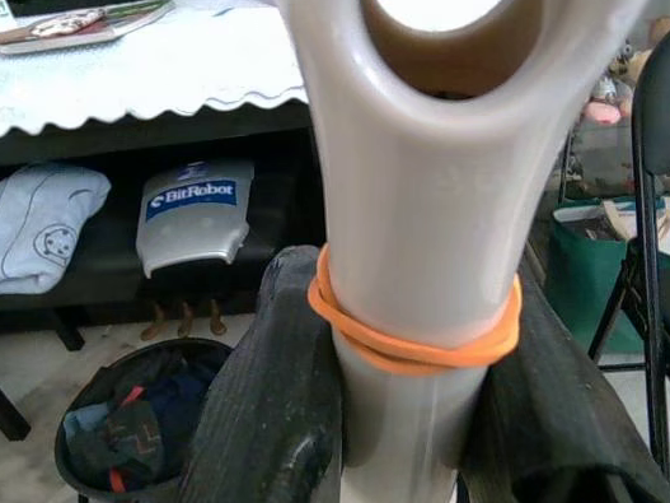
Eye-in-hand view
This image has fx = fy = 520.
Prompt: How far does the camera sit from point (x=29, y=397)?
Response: Around 115.0 centimeters

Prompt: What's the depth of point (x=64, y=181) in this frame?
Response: Around 82.6 centimeters

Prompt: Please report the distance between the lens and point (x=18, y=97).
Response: Around 69.2 centimeters

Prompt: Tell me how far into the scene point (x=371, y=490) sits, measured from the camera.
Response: Around 8.2 centimeters

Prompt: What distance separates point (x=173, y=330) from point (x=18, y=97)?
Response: Around 65.6 centimeters

